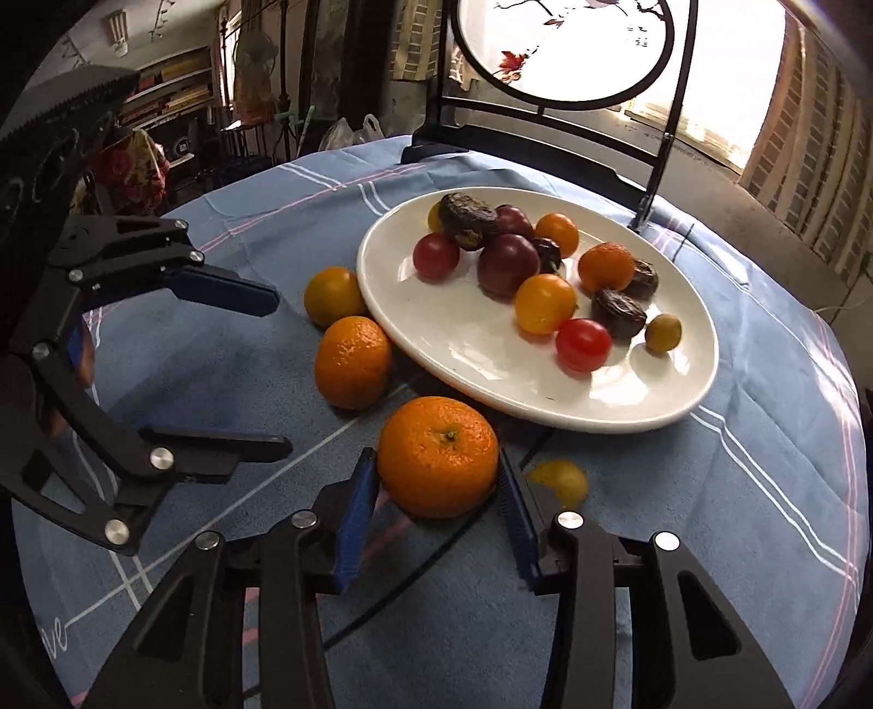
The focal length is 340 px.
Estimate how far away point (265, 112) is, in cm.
169.1
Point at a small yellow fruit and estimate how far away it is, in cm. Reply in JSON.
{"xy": [665, 331], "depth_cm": 18.2}
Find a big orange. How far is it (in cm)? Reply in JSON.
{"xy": [437, 446], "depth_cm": 10.6}
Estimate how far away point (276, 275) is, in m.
0.228
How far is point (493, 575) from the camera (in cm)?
11.7
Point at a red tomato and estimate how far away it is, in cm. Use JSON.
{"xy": [583, 343], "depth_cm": 16.4}
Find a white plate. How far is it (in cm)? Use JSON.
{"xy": [459, 333], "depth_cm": 19.3}
